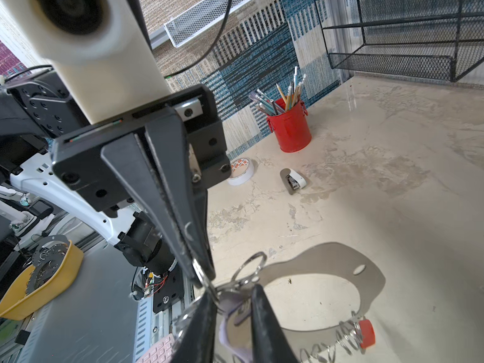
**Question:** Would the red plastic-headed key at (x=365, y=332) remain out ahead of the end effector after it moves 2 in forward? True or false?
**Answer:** true

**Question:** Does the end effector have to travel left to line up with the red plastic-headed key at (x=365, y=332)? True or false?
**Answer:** false

